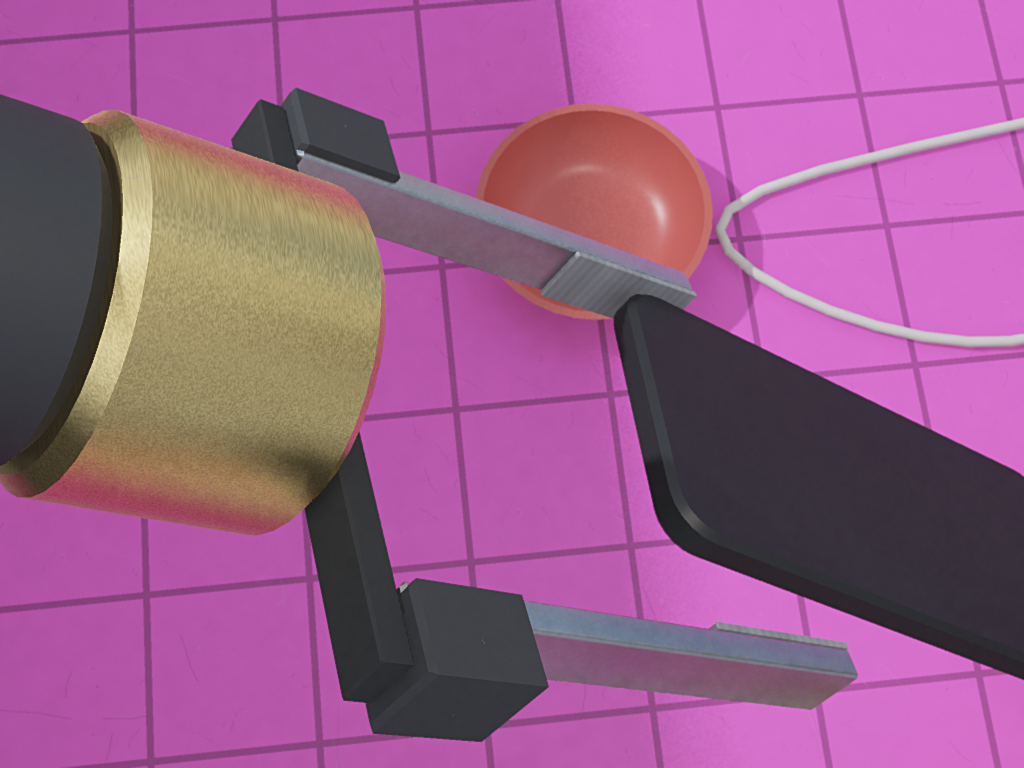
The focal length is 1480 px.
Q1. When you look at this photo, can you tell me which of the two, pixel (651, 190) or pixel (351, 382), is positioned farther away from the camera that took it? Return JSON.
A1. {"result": "pixel (651, 190)"}

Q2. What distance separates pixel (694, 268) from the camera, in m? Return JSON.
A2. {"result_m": 0.555}

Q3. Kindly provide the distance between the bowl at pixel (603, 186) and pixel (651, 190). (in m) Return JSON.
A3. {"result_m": 0.019}

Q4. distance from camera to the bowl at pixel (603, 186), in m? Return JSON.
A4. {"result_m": 0.587}

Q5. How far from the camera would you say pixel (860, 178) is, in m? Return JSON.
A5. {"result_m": 0.594}

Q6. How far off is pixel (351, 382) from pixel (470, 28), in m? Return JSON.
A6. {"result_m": 0.421}

